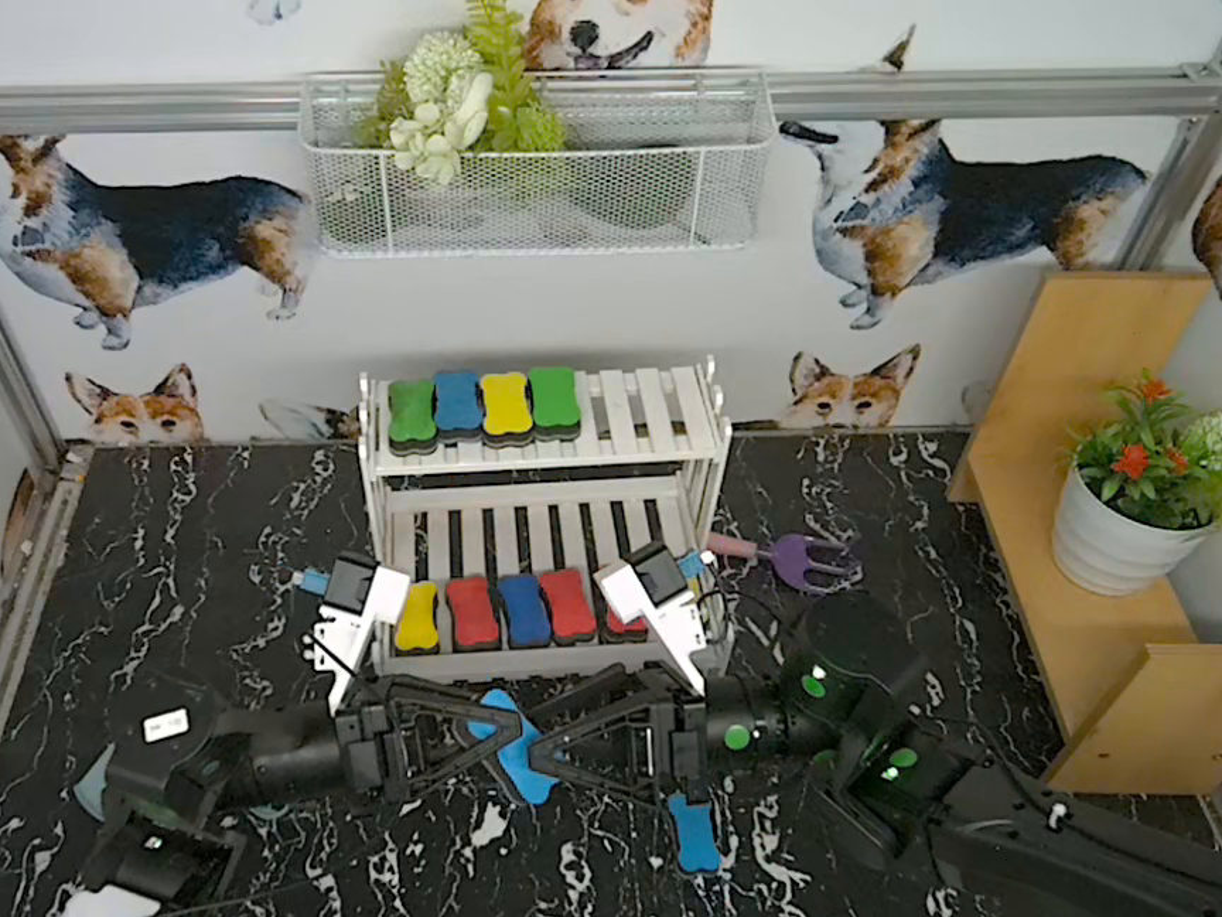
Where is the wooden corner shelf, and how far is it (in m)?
(1139, 705), 0.831 m
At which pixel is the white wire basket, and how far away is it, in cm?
(637, 142), 95.5 cm
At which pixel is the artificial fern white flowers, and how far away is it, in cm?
(451, 98), 80.4 cm
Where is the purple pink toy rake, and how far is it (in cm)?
(799, 556), 113.1 cm
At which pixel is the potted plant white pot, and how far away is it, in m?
(1150, 477), 0.902 m
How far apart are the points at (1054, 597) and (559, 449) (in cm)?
52.3
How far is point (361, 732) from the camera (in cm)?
59.7
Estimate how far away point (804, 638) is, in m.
0.590
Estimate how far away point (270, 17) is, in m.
0.904
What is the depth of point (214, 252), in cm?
108.2
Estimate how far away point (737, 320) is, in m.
1.165
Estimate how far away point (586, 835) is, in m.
0.933
